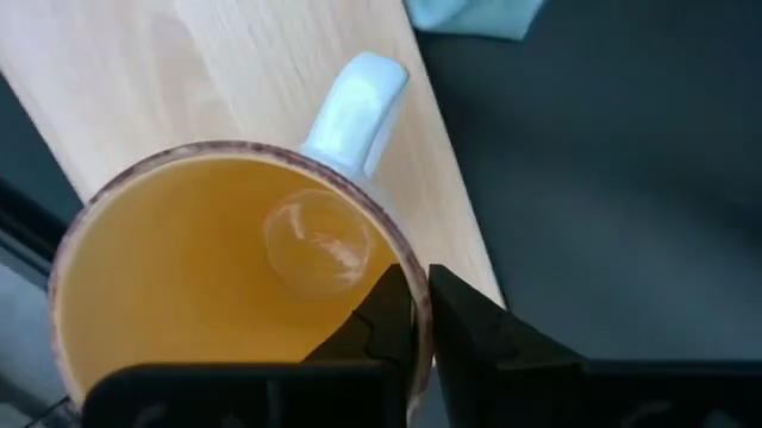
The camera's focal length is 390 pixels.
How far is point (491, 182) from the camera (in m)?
0.22
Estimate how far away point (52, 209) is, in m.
0.28
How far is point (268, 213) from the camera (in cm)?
15.1
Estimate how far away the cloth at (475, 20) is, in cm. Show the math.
True size ≈ 5.7 cm
Endpoints: (411, 20), (532, 20)
Size in pixels = 532 − 411 = 121 px
Distance from the camera = focal length × true size ÷ size in pixels = 390 × 5.7 ÷ 121 = 18.4 cm
